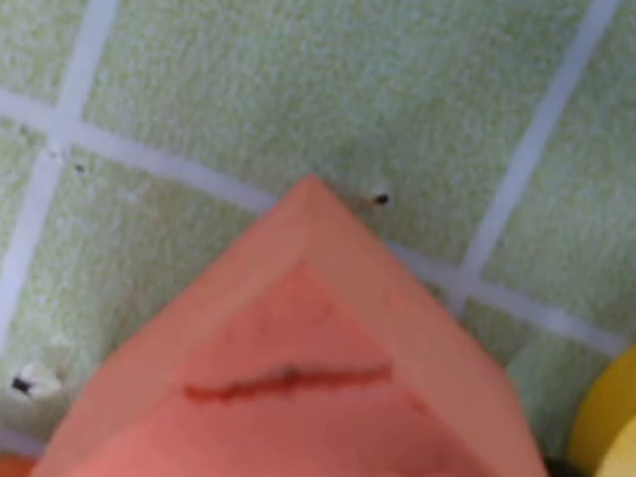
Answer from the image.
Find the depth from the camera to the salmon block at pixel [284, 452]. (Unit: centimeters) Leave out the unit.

7.9

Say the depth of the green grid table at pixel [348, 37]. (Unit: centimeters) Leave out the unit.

10.6

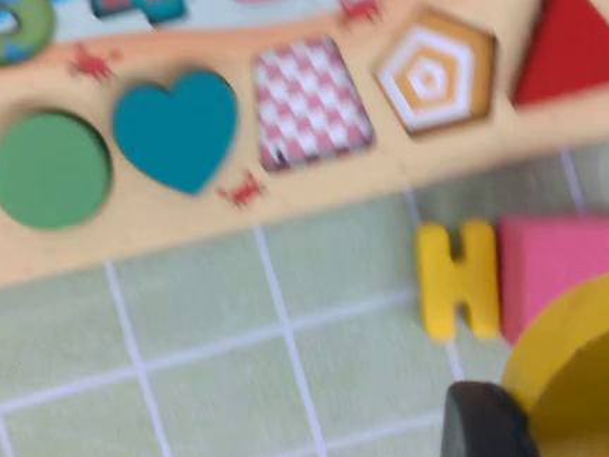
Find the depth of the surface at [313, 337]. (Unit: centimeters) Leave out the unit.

26.6

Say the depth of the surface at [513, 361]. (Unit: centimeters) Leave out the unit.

11.3

